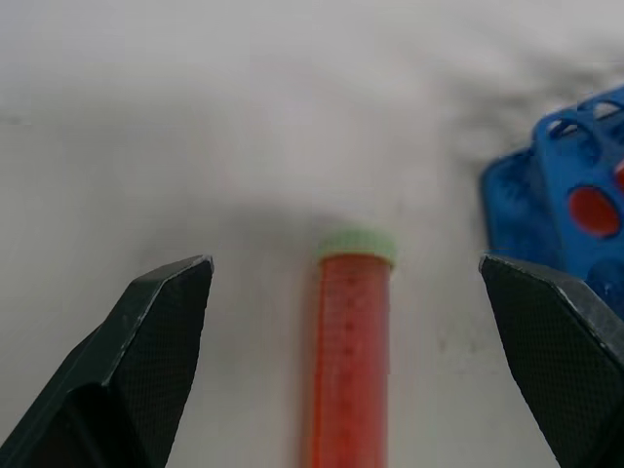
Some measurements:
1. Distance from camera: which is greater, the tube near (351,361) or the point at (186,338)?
The tube near (351,361)
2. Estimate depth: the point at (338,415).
14 centimetres
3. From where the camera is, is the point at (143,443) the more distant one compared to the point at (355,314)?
No
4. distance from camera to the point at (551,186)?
18 centimetres
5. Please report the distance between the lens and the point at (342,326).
15 centimetres
